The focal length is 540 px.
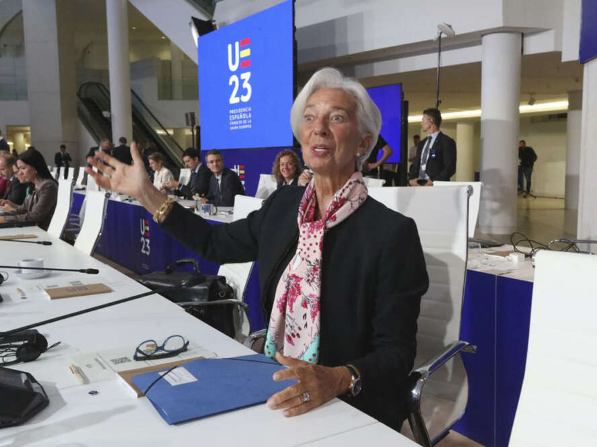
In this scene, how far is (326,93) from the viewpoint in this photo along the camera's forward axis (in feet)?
4.94

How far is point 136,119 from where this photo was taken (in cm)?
1612

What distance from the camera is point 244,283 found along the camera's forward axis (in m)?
2.49

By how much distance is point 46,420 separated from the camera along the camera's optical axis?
966 millimetres

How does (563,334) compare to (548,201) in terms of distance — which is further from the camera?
(548,201)

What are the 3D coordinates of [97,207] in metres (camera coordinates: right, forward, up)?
(-1.28, 3.44, 0.10)

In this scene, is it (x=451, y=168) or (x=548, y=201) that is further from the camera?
(x=548, y=201)

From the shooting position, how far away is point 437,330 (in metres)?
1.70

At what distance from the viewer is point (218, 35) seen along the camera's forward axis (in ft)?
28.7

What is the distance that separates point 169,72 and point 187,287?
15.0 meters

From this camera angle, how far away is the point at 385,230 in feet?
4.50

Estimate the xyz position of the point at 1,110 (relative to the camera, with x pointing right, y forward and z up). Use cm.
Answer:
(-913, 1666, 347)

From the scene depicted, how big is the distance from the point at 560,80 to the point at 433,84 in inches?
93.2

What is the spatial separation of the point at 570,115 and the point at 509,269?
10.4 m

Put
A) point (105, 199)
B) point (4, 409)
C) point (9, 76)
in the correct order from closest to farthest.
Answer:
1. point (4, 409)
2. point (105, 199)
3. point (9, 76)

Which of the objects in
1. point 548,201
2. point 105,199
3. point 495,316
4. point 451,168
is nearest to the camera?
point 495,316

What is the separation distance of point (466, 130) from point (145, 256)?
48.1 ft

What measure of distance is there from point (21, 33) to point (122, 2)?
9638 mm

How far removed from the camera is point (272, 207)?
1.67m

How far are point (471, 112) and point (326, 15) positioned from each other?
8625mm

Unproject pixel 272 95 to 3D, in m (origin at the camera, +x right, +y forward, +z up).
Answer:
(-0.36, 7.61, 1.81)

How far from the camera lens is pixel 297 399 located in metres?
1.01

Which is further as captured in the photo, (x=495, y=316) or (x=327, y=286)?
(x=495, y=316)
